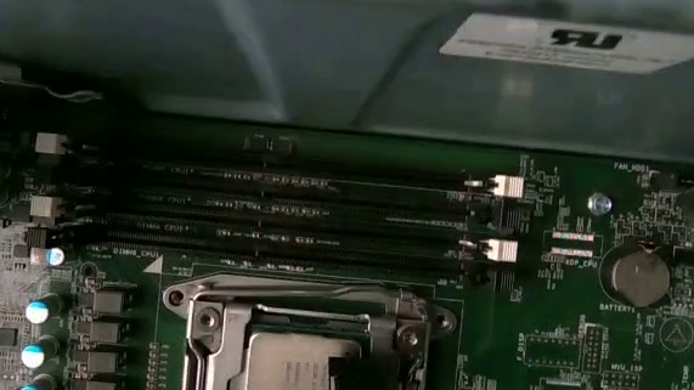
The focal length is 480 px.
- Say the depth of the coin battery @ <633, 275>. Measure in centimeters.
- around 16.4 cm
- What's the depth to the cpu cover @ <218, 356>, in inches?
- around 6.4 in
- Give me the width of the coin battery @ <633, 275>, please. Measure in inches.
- around 0.8 in
